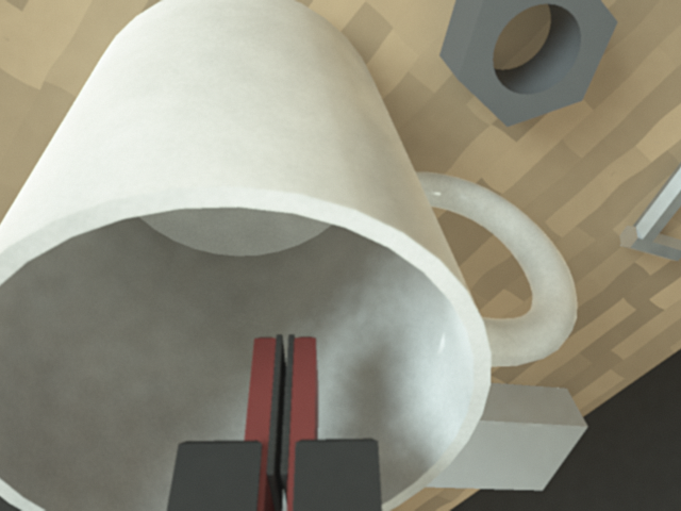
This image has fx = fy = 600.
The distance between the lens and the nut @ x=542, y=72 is 175 mm.
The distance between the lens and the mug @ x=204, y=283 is 193 mm.
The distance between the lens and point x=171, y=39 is 127 mm.
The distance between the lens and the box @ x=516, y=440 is 262 mm.
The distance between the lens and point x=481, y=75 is 163 mm.
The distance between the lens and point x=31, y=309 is 125 mm.
